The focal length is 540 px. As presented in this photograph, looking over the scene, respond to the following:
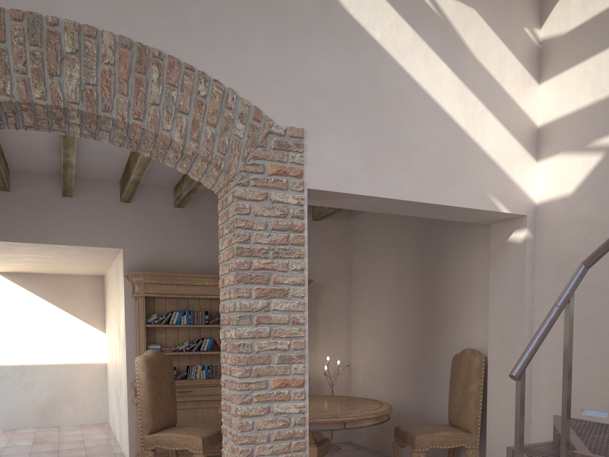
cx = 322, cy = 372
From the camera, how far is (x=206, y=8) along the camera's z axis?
292 cm

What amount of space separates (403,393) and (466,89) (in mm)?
2963

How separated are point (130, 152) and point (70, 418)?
4.85 meters

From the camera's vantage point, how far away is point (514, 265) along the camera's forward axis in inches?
163

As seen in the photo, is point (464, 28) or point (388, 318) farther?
point (388, 318)

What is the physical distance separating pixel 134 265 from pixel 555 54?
4171 millimetres

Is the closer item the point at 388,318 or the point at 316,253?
the point at 388,318

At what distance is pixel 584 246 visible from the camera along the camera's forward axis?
3.68 meters

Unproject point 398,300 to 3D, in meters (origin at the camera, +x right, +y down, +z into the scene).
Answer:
(0.80, -0.77, 5.75)

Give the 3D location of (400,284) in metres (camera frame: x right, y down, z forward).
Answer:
(0.82, -0.93, 5.70)

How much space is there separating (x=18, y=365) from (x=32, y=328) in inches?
22.2

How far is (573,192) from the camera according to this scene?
148 inches

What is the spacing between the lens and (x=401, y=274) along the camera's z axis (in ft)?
18.6

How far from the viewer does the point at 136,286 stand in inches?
211

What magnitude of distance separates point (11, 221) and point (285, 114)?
3340mm

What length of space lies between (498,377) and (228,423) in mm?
2250

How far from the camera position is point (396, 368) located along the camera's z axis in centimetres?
583

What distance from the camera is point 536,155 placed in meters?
4.01

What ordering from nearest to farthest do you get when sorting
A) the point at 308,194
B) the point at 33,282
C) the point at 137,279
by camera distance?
the point at 308,194 < the point at 137,279 < the point at 33,282

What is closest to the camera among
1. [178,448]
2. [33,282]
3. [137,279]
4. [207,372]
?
[178,448]

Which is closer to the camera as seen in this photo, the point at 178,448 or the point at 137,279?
the point at 178,448

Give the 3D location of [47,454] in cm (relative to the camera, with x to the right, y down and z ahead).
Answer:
(-314, 93, 615)

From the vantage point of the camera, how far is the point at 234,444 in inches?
128
